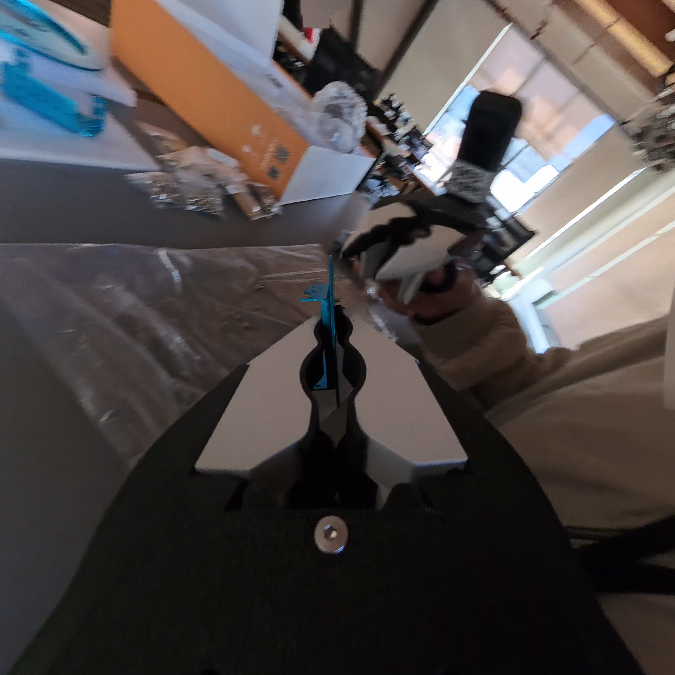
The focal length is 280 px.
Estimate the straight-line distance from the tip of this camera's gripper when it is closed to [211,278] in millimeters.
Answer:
137

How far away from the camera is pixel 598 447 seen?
0.204 metres

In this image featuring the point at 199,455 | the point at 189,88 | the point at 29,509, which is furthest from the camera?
the point at 189,88

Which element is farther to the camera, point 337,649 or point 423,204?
point 423,204

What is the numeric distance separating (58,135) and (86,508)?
280 millimetres

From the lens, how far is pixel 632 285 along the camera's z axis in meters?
2.922

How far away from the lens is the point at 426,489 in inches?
2.37

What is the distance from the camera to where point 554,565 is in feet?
0.161

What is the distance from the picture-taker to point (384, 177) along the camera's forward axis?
4164 millimetres

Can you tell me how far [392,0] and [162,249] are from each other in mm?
7366

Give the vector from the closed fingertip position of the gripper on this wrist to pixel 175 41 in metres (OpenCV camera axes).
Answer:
(-0.189, -0.331, 0.178)

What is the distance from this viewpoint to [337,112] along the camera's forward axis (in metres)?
0.520

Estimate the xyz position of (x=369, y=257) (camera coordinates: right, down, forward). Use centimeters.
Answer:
(2.8, -6.8, 24.3)

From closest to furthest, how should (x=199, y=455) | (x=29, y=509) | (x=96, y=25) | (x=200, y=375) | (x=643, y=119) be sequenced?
(x=199, y=455), (x=29, y=509), (x=200, y=375), (x=96, y=25), (x=643, y=119)

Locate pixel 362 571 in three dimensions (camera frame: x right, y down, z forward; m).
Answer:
(0.004, 0.037, 0.045)

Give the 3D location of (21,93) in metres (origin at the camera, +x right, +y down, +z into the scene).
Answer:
(-0.238, -0.184, 0.213)

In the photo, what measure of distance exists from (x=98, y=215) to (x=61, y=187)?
2.9 centimetres

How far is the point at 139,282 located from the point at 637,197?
254.45 inches

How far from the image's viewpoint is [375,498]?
0.618 ft

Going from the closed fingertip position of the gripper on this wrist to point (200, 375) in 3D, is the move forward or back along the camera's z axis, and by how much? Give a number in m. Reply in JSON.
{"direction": "forward", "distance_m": 0.027}

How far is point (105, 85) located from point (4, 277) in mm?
284

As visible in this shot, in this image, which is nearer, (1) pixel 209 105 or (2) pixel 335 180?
(1) pixel 209 105

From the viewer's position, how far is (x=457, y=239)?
0.738ft

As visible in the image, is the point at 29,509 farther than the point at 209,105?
No

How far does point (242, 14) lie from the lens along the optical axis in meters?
0.556

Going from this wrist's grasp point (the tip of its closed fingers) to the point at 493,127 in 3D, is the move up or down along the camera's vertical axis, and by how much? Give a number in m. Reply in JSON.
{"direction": "up", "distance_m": 0.148}

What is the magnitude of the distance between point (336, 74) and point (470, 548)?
8.022 ft
